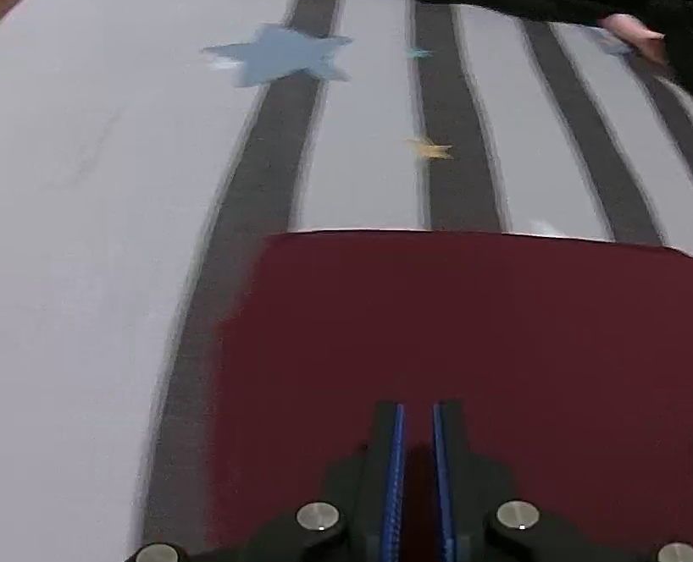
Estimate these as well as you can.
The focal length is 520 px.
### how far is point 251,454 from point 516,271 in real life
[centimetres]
12.5 cm

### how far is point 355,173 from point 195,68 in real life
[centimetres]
14.9 cm

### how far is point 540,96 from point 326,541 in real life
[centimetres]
34.5 cm

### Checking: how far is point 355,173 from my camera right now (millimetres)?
268 mm

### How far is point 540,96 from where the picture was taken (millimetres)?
337 mm

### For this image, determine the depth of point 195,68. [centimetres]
32.1 cm

